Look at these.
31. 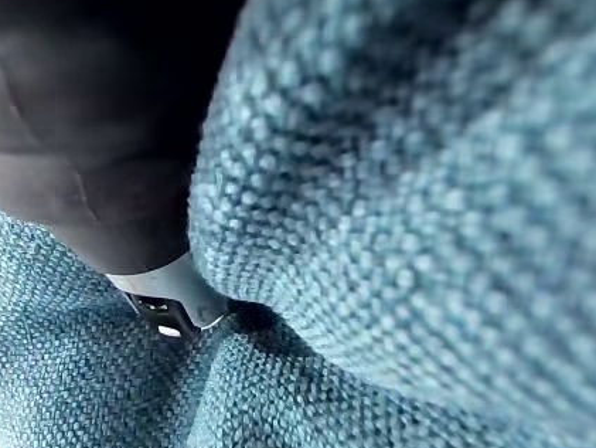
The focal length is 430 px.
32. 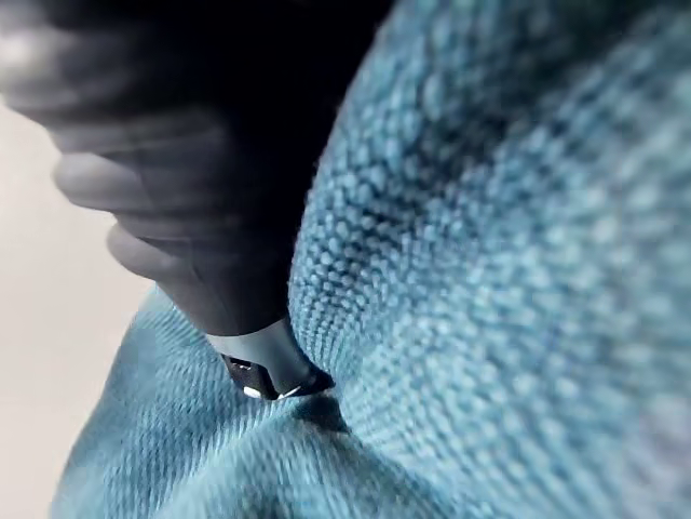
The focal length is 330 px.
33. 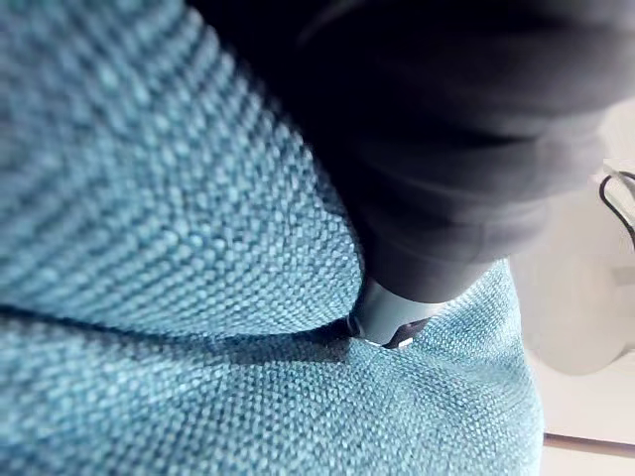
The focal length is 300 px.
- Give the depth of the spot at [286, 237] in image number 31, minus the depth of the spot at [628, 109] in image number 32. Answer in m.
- 0.039 m
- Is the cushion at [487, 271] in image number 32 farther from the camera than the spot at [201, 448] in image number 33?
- No
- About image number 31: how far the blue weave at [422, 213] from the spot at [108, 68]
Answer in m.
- 0.043 m
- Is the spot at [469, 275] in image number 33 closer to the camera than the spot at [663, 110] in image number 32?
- No
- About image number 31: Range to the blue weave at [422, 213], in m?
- 0.055 m
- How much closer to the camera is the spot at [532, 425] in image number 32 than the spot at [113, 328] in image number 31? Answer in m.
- 0.053 m
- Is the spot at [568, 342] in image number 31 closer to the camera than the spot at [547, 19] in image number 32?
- No
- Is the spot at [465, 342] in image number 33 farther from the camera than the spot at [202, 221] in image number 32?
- Yes
